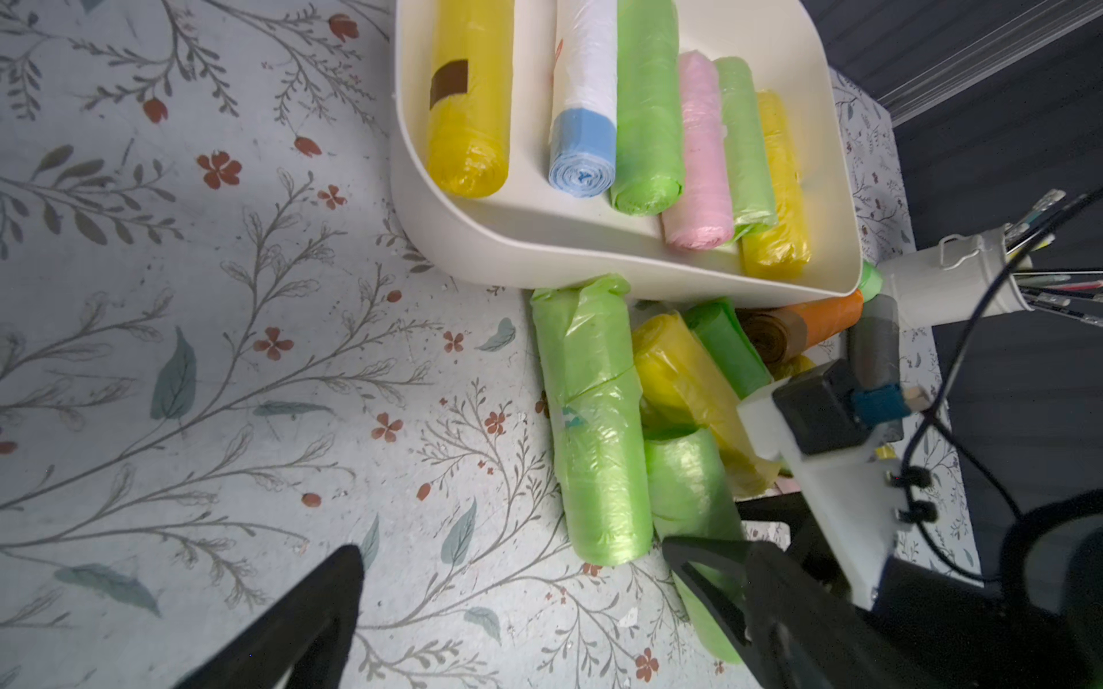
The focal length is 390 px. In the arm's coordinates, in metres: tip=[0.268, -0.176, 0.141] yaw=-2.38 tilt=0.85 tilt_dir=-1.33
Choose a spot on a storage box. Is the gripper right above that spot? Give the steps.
Storage box: at (537, 251)
Spot straight below the gripper: (433, 502)
Offset right in the image ~ 0.019 m
Offset up in the image ~ 0.102 m
Image right, in the arm's axes = (cos(yaw), sin(yaw)) = (cos(-2.38), sin(-2.38)) = (-0.724, -0.690)
Image up, in the arm's axes = (-sin(yaw), cos(yaw)) = (0.690, -0.724)
Move = offset right * image right + offset up * image up = 0.019 * (-0.724, -0.690) + 0.102 * (0.690, -0.724) = (0.057, -0.087) m
Target = tip + move = (0.268, -0.176) + (0.057, -0.087) = (0.325, -0.263) m
Distance to move = sqrt(0.057**2 + (-0.087)**2) = 0.104 m
Lined up (within 0.02 m)? 0.104 >= 0.02, so no
